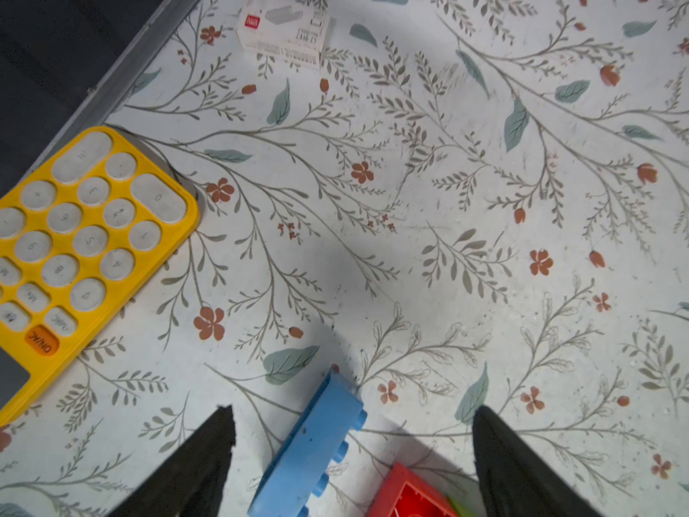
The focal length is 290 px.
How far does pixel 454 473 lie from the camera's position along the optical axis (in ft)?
0.532

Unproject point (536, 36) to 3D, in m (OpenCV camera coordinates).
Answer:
(0.144, -0.155, 0.213)

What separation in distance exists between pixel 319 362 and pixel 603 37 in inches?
11.99

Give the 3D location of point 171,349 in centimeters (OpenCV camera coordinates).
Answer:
(-9.8, 4.8, 16.7)

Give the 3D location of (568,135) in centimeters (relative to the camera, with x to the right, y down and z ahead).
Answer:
(15.8, -8.1, 20.1)

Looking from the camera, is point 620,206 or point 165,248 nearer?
point 165,248

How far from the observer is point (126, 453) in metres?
0.157

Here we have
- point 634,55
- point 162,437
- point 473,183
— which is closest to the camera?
point 162,437

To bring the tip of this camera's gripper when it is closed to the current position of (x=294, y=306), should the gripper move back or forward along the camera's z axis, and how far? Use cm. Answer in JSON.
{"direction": "forward", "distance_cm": 7.8}

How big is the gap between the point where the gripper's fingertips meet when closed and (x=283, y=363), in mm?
82

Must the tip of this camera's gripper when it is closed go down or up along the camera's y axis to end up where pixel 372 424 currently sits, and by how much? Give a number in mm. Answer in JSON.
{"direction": "down", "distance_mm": 38}

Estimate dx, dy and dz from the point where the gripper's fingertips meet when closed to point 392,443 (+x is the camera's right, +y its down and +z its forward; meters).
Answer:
(0.025, 0.048, 0.068)

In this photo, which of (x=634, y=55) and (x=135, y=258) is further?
(x=634, y=55)

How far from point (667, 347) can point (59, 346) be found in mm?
350

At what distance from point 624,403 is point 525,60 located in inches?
8.84

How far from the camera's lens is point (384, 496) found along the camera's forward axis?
15.0cm

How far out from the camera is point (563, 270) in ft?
0.605

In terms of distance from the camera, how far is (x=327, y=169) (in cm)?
18.9

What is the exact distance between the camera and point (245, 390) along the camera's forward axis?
0.165 metres

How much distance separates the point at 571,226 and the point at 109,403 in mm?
296

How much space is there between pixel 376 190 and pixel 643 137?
199 mm

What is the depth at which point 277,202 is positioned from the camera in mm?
183

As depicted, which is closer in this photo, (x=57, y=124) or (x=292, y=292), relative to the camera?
(x=292, y=292)

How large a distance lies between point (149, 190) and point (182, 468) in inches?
5.85

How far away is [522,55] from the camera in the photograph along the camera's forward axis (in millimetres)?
210

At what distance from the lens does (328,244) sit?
18.0 cm

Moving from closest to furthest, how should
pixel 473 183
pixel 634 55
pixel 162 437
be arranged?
pixel 162 437 → pixel 473 183 → pixel 634 55
